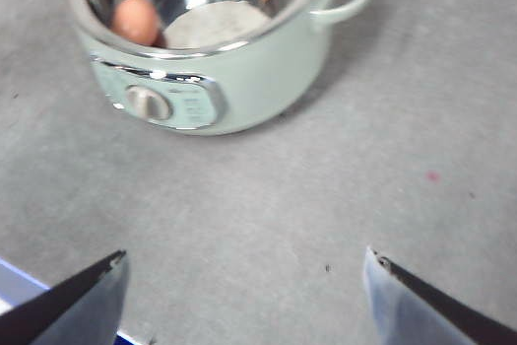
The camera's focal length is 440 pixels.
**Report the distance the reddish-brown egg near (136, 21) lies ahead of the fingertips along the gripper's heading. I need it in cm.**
Roughly 32.5 cm.

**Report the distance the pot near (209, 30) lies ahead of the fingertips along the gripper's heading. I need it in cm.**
Roughly 38.0 cm.

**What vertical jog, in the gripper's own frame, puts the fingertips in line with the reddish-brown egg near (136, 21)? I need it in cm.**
The gripper should go 5.7 cm up.

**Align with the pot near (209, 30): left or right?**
Confirmed: left.

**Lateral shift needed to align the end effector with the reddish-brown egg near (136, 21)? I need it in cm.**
Best guess: 11.0 cm to the left.

